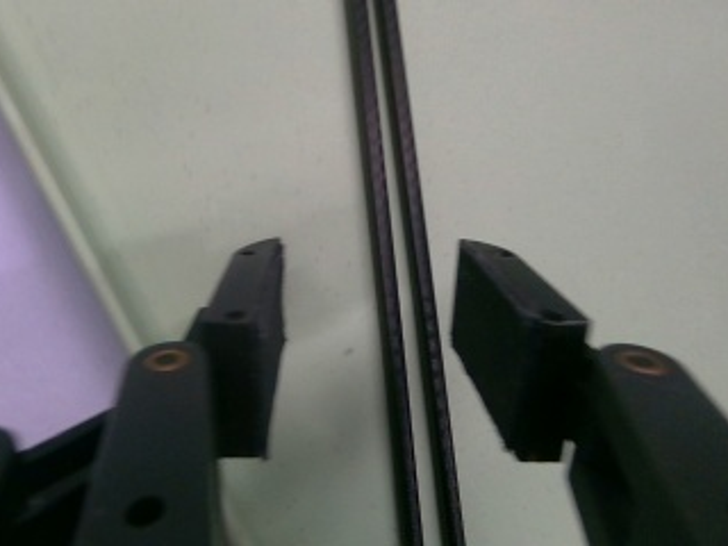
[request] In terms of distance to the camera, which is greater: the point at 196,71 or the point at 642,142?
[reply] The point at 642,142 is the farther one.
[request] In terms of distance to the camera, which is greater: the point at 697,142 or the chopsticks near 387,283?
[reply] The point at 697,142 is the farther one.
[request] In terms of distance to the camera, which is greater: the point at 301,67 or the point at 651,85?
[reply] The point at 651,85 is the farther one.
